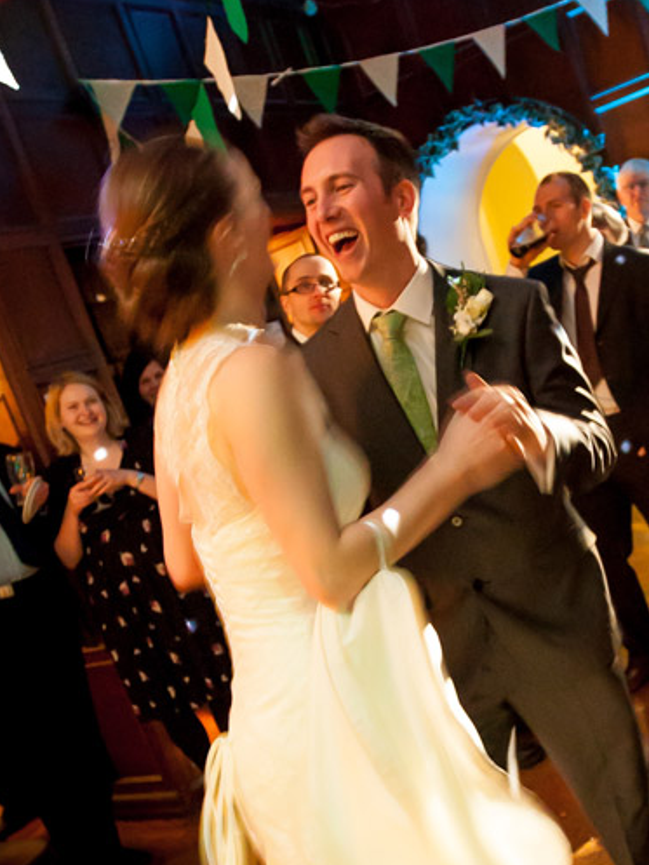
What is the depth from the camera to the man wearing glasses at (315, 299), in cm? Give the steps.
Edge pixels: (302, 256), (302, 345)
Real size across the line of sight ≈ 30.9 cm
Apparent size = 345 − 256 = 89 px
Focal length ≈ 1000 px
Distance from the camera = focal length × real size ÷ apparent size = 1000 × 30.9 ÷ 89 = 347.2 cm
